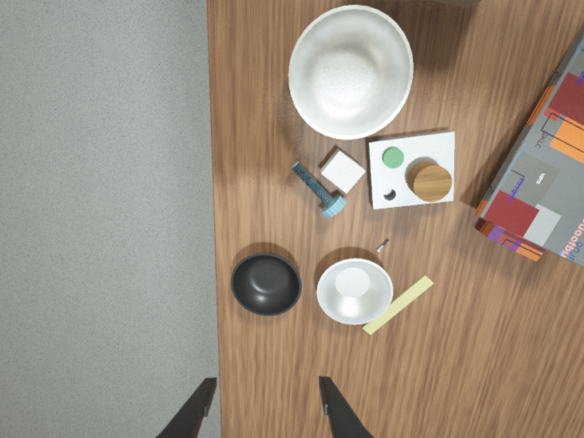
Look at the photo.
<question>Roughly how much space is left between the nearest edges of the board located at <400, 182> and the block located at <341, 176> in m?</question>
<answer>approx. 0.006 m</answer>
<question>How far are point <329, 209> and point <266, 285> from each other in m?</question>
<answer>approx. 0.135 m</answer>
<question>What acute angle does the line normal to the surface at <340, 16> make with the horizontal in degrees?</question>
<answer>approx. 21°</answer>
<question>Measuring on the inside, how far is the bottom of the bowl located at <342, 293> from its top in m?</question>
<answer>approx. 0.023 m</answer>
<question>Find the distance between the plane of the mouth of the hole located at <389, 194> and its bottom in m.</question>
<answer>approx. 0.016 m</answer>
